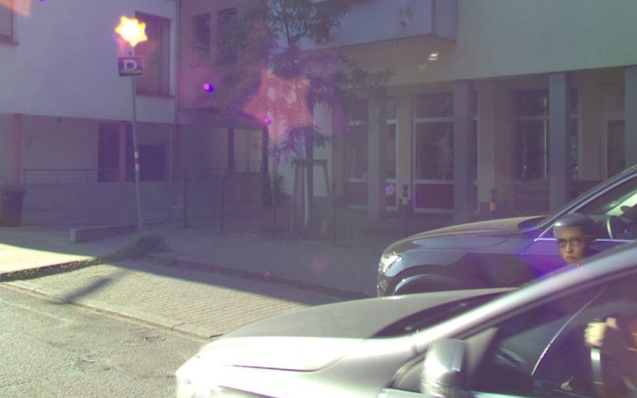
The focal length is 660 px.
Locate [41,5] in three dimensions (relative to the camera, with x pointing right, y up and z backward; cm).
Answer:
(-710, 482, -1664)

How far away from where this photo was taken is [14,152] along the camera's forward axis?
16.5m

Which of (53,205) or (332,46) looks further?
(53,205)

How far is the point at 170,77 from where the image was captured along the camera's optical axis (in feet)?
65.4

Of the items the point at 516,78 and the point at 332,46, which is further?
the point at 516,78

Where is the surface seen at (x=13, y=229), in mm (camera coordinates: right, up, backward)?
(-7234, -682, -15811)

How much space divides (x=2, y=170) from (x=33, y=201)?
5.84 feet

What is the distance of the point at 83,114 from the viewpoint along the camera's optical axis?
696 inches

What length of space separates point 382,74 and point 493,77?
2411 mm

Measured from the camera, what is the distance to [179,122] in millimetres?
20176

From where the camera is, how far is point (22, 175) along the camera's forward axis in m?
18.3

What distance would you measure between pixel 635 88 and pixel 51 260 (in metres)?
11.2

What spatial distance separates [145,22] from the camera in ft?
65.9

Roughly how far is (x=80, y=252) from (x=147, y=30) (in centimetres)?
1149

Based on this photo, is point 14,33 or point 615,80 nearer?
point 615,80

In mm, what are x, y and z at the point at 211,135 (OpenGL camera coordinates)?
(-3856, 2221, -23627)

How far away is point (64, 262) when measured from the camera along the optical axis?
1037 cm

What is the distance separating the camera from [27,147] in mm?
18240

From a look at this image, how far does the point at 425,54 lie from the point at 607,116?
3901mm

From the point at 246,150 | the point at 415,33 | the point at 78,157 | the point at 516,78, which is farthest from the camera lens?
the point at 246,150

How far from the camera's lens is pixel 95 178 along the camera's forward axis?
20.0 meters

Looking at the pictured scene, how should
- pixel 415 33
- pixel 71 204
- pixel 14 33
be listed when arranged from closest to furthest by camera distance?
1. pixel 415 33
2. pixel 14 33
3. pixel 71 204

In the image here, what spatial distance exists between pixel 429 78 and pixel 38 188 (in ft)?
33.9
